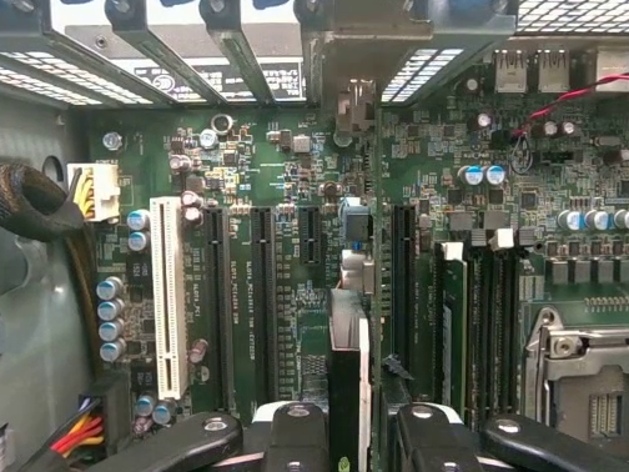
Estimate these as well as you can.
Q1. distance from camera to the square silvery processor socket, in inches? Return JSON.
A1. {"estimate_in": 8.8}

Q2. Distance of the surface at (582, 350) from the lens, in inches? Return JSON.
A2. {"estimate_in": 8.7}

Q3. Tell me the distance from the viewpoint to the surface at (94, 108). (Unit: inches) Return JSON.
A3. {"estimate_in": 8.1}

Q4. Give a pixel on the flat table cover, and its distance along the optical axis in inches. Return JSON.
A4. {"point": null, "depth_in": null}

